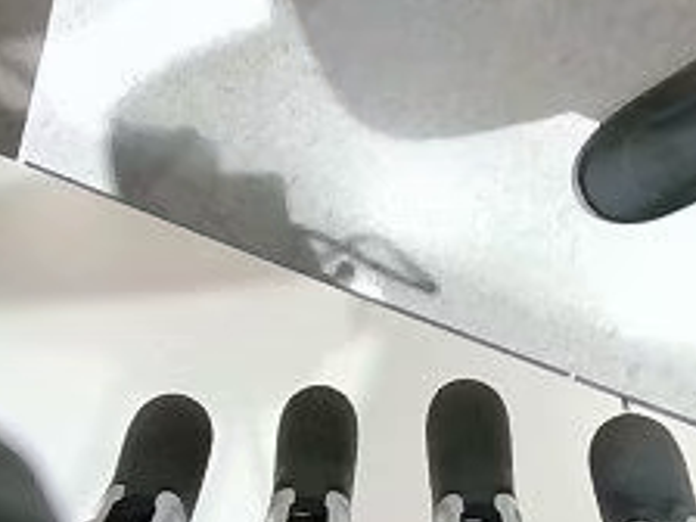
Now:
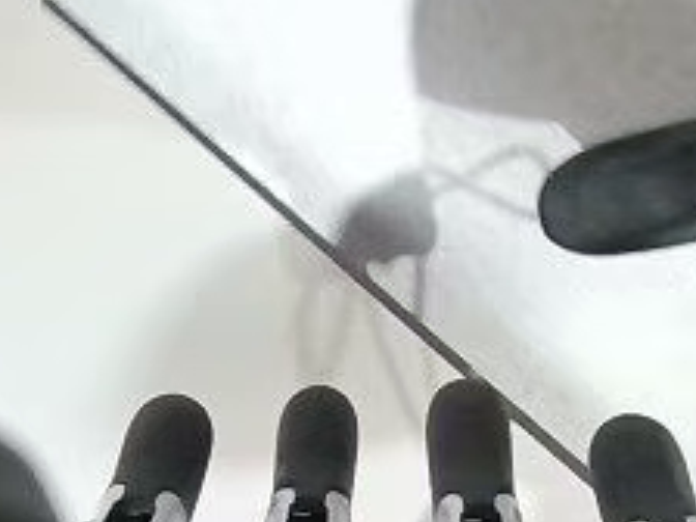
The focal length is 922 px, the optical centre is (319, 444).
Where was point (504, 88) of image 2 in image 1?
[505, 92]
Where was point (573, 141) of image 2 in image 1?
[589, 120]
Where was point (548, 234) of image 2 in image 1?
[594, 211]
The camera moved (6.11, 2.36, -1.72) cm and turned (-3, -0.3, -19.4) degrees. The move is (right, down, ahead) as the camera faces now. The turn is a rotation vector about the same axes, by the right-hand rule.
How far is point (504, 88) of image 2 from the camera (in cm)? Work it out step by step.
Same point in image 1: (505, 92)
Lens distortion: small
Without the rotation = (505, 92) rotated by (3, 0.3, 19.4) degrees = (630, 121)
Parallax in x = 630 - 504 = 126 px
Pixels from centre = 630 - 319 = 311 px
Depth = (focal length * move right - pixels from centre * move ahead) / parallax = (922 * 6.11 - 311 * (-1.72)) / 126 = (5633.42 - (-534.92)) / 126 = 6168.34 / 126 = 49.0 cm
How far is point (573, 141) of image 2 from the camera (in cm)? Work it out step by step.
Same point in image 1: (589, 120)
Lens distortion: small
Without the rotation = (589, 120) rotated by (3, 0.3, 19.4) degrees = (701, 177)
Parallax in x = 701 - 573 = 128 px
Pixels from centre = 701 - 319 = 382 px
Depth = (focal length * move right - pixels from centre * move ahead) / parallax = (922 * 6.11 - 382 * (-1.72)) / 128 = (5633.42 - (-657.04)) / 128 = 6290.46 / 128 = 49.1 cm
